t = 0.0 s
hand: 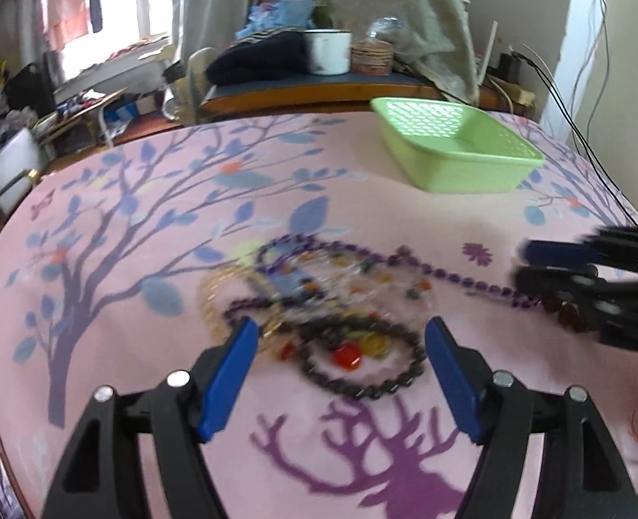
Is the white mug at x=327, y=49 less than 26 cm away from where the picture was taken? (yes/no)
No
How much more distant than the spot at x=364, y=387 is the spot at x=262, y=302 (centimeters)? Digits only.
3.6
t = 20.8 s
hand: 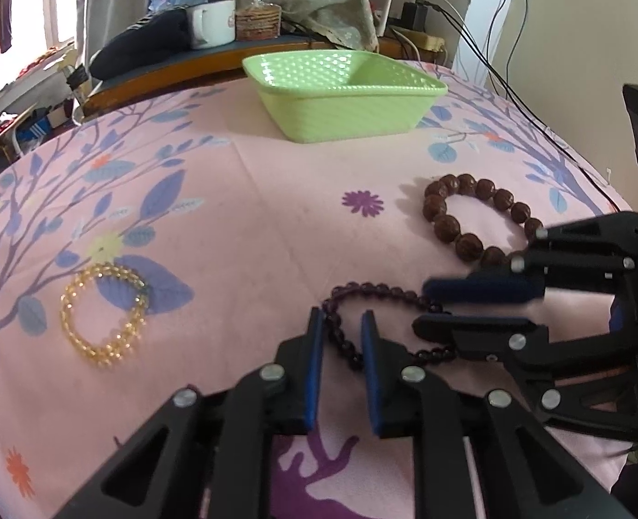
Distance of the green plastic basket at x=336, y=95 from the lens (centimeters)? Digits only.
17.8
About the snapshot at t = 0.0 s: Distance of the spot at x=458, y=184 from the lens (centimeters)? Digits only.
24.1
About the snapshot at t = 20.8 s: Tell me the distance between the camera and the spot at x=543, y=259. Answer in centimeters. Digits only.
10.2
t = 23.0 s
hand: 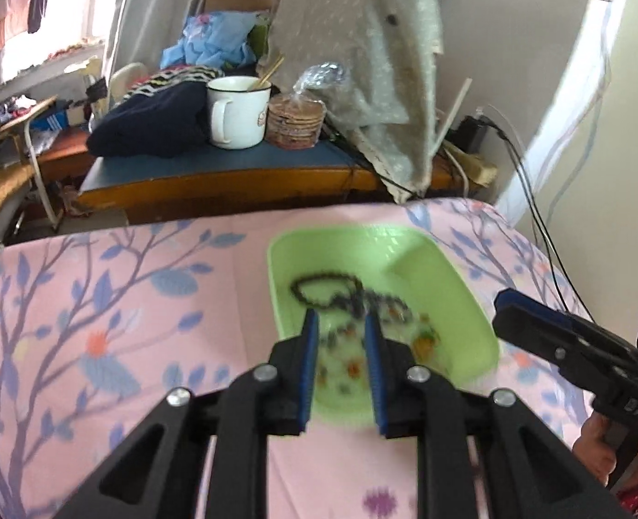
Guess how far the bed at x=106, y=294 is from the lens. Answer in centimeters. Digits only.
21.9
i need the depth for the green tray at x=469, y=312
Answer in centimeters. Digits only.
22.9
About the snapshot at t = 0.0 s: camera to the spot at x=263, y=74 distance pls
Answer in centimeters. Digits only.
41.4
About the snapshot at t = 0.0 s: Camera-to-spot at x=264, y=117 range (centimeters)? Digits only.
38.7
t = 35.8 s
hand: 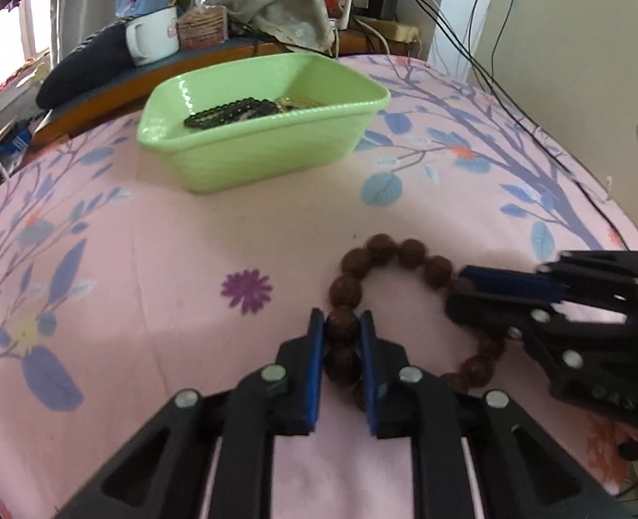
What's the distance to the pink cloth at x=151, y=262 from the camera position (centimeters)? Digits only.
14.6
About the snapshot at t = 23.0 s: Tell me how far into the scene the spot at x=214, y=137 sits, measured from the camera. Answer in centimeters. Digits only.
31.2
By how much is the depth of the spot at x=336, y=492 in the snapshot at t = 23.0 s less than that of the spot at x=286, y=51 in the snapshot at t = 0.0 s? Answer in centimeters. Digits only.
23.6
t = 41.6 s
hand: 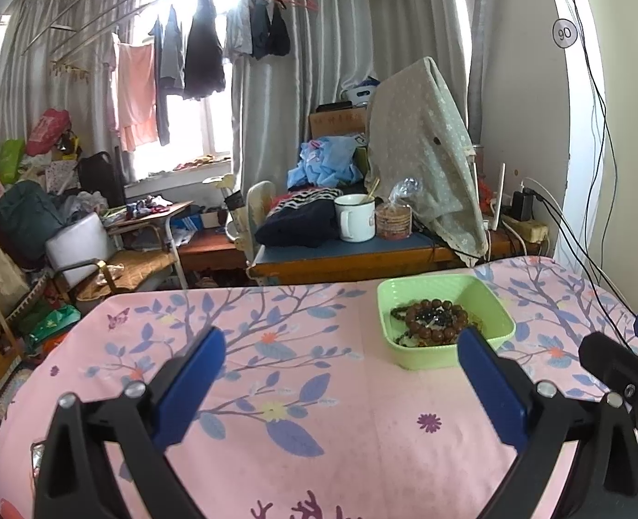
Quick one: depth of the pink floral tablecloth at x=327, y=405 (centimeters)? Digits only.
29.4
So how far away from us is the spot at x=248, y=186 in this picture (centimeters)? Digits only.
167.2
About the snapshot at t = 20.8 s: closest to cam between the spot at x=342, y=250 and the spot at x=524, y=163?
spot at x=342, y=250
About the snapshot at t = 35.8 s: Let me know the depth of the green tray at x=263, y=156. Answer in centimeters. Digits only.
16.6
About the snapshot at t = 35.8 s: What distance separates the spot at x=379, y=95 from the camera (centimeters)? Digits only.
17.7
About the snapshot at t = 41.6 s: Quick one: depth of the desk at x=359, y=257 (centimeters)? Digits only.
56.2
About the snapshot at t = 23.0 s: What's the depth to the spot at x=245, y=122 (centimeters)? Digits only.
32.5
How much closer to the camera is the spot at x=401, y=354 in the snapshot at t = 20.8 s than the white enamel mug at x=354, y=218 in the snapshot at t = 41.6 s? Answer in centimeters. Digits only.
48.4
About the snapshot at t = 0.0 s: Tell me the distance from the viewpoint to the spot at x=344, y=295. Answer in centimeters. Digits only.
18.1
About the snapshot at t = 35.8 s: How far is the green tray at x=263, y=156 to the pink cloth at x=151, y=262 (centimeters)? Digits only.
9.3
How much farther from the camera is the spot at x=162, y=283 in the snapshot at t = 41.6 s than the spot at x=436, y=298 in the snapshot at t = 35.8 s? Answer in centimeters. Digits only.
132.2
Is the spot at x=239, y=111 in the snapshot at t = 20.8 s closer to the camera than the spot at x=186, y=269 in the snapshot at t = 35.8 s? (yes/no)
No
